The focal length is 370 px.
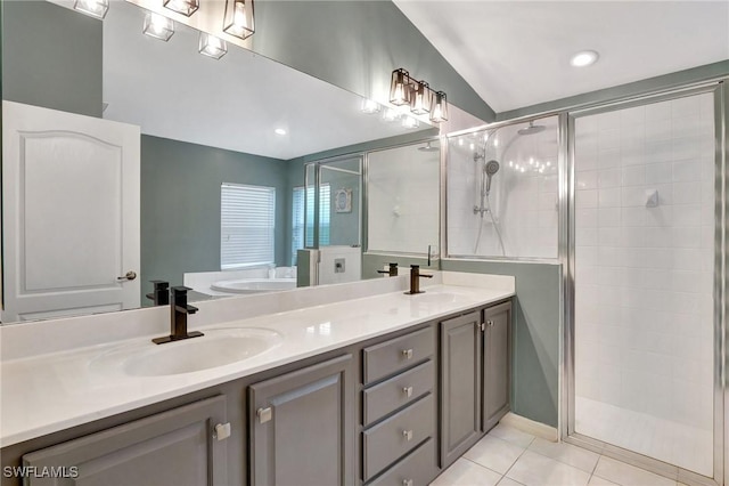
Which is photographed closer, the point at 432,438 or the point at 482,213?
the point at 432,438

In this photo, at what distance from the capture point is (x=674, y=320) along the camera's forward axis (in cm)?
257

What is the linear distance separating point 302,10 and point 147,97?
36.1 inches

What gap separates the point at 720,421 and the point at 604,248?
1.34 metres

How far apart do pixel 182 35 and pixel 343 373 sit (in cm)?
141

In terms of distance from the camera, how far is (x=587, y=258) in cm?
293

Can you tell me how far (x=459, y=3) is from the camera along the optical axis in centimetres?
211

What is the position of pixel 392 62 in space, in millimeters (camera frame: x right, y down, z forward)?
(176, -1139, 2307)

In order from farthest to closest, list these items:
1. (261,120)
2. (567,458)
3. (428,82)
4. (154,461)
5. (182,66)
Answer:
(428,82) > (567,458) > (261,120) > (182,66) > (154,461)

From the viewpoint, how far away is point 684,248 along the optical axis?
2506mm

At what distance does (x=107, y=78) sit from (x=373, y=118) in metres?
1.38

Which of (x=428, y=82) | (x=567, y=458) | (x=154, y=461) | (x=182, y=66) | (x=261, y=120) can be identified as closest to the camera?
(x=154, y=461)

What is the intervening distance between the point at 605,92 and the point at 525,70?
0.63m

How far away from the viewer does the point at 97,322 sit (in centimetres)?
121

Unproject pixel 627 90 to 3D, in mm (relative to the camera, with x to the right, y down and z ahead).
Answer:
(1834, -1062, 2555)

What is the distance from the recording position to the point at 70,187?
1.16 metres

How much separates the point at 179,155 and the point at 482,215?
86.3 inches

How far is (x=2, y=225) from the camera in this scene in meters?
1.06

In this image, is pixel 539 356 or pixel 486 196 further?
pixel 486 196

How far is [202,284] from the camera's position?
4.86ft

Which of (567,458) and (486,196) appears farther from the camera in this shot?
(486,196)

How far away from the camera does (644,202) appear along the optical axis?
8.73 ft

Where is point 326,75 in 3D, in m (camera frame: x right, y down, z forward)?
(-0.20, -0.89, 1.95)
